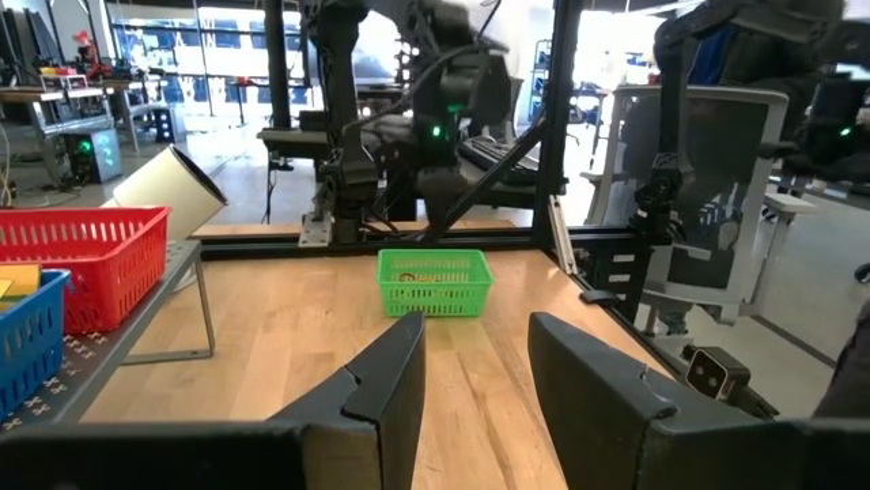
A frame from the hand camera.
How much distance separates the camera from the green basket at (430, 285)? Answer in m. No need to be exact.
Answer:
0.57 m
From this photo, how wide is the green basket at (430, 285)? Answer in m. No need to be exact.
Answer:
0.14 m
